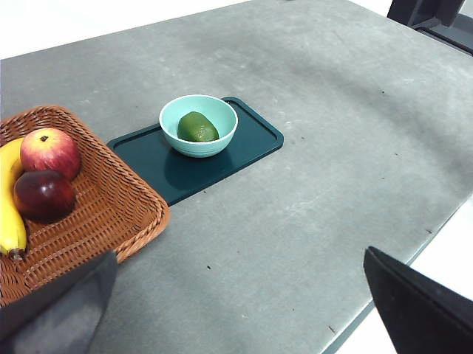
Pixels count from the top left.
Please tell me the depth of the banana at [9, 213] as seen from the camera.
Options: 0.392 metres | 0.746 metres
0.392 metres
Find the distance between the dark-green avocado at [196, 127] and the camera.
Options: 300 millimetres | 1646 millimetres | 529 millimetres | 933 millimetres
529 millimetres
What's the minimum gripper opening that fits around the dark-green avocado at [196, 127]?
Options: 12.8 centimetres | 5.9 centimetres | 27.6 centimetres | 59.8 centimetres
5.9 centimetres
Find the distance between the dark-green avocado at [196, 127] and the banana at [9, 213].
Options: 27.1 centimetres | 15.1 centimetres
27.1 centimetres
